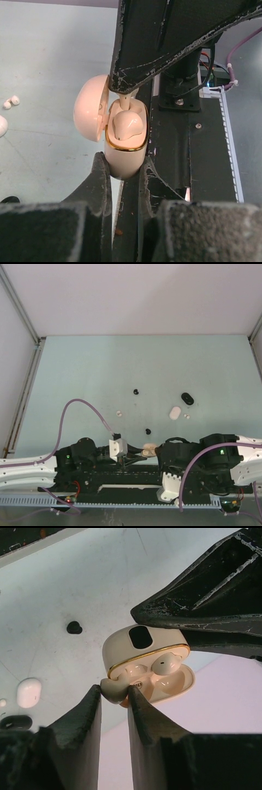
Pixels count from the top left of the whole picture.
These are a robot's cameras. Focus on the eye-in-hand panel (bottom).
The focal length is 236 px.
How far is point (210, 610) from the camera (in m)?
0.14
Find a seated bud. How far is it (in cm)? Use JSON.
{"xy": [166, 663], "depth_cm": 14.2}
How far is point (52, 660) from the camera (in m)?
0.40
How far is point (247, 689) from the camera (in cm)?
86.9
